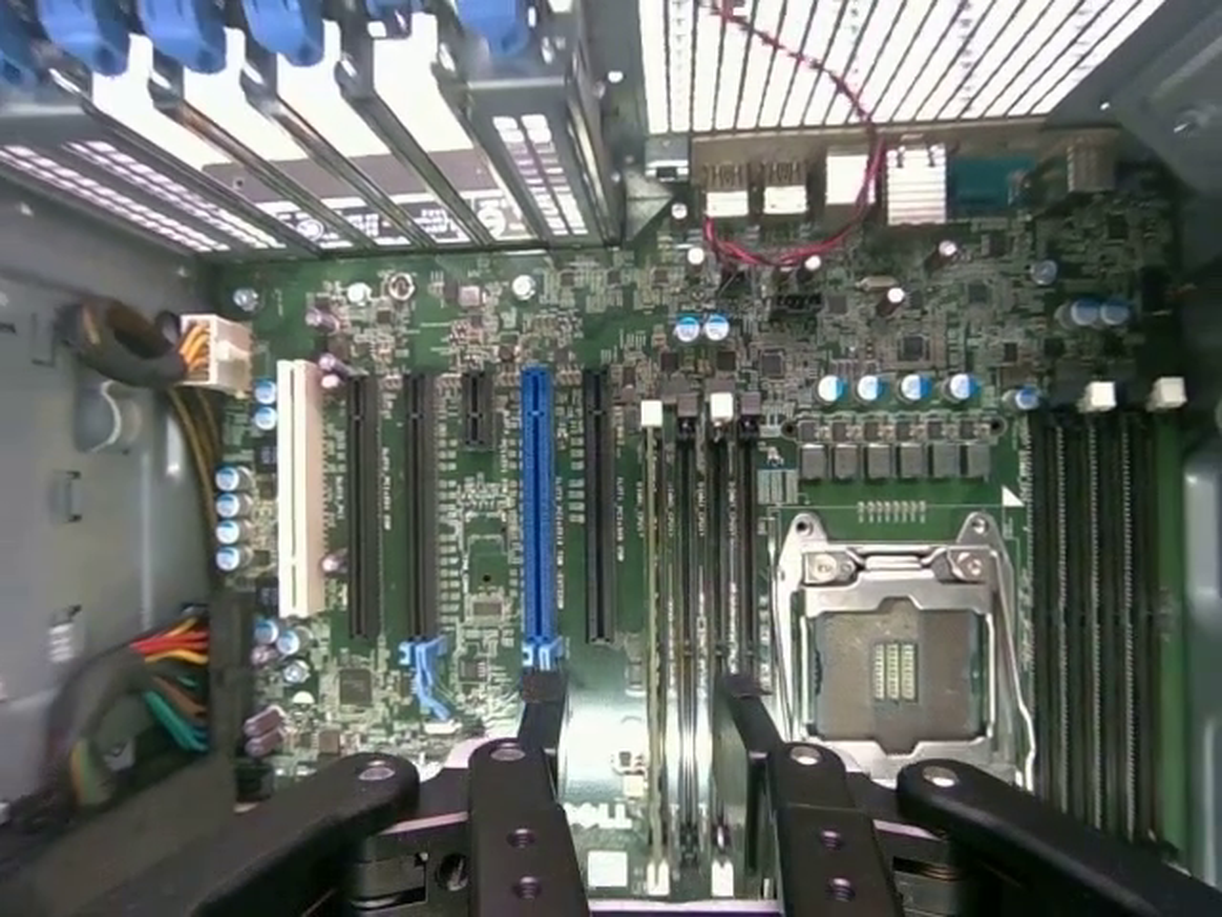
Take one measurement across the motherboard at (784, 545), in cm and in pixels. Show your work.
Physical size ≈ 31.6 cm
Edge pixels: (233, 582), (1172, 520)
Apparent size = √((1172 - 233)² + (582 - 520)²) = 941 px
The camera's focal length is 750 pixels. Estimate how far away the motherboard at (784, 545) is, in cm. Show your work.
Distance = focal length · physical size / apparent size = 750 · 31.6 / 941 = 25.2 cm
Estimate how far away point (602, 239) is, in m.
0.250
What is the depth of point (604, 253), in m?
0.257
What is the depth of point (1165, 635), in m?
0.237
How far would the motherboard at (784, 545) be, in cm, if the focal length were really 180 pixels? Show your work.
Distance = focal length · physical size / apparent size = 180 · 31.6 / 941 = 6.0 cm
